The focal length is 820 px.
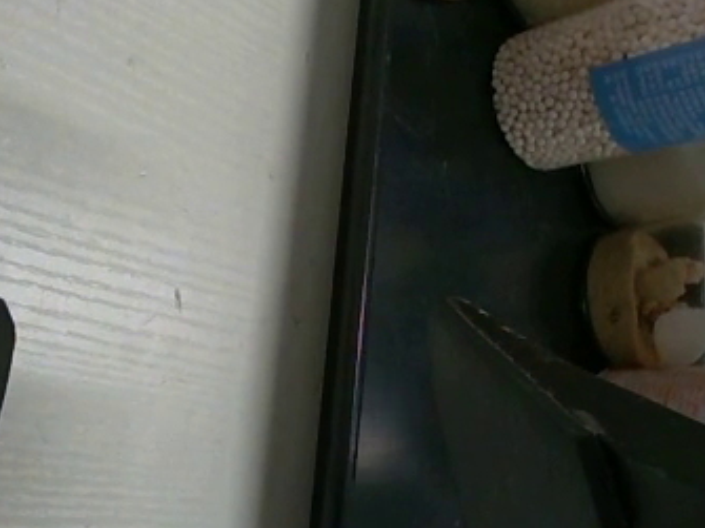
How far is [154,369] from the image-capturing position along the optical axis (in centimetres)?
20.7

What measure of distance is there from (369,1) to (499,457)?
18.7 centimetres

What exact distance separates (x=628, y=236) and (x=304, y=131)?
0.573ft

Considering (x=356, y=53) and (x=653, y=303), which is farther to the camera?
(x=653, y=303)

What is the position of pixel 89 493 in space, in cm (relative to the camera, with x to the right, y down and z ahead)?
(-6.2, 5.4, 18.9)

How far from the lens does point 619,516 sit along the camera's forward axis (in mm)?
78

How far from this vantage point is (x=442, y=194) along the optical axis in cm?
30.6

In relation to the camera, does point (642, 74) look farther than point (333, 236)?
Yes

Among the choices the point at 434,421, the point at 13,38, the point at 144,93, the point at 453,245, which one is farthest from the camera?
the point at 453,245

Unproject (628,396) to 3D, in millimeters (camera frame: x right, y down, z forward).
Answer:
(32, 15, 102)

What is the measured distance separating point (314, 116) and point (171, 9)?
59 mm

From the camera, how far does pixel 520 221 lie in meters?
0.342

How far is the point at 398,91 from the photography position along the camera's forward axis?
0.963 ft

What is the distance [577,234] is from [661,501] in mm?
314

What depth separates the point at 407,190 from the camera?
0.290 metres

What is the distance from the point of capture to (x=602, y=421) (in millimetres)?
91

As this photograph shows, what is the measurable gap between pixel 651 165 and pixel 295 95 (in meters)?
0.179

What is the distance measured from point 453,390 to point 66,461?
99 mm

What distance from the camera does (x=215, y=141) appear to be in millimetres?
229

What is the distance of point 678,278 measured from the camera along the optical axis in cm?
35.7

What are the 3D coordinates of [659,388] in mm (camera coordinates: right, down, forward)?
(118, 48, 339)

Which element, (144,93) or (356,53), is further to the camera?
(356,53)

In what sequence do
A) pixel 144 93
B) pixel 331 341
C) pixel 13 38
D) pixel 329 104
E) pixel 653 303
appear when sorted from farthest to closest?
pixel 653 303
pixel 329 104
pixel 331 341
pixel 144 93
pixel 13 38
